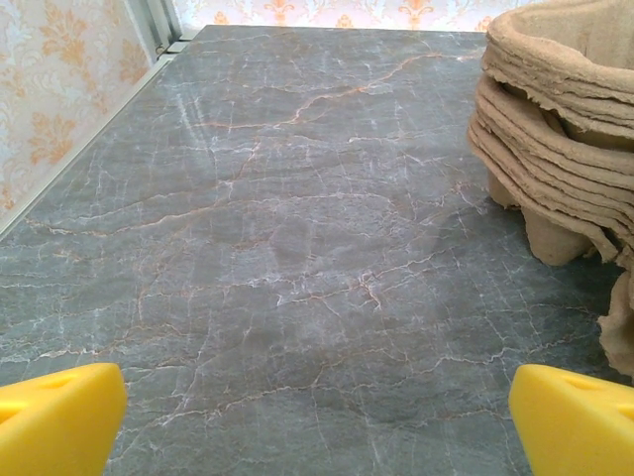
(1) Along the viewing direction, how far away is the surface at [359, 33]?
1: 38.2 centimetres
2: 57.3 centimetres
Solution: 1
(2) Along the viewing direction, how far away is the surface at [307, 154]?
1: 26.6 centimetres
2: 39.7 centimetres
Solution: 1
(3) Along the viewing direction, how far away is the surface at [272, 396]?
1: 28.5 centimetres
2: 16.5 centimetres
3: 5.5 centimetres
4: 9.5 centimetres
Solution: 2
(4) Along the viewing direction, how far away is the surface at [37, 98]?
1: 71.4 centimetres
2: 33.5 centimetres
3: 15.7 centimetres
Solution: 2
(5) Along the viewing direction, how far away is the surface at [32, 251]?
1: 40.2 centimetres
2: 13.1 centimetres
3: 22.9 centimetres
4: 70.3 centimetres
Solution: 3
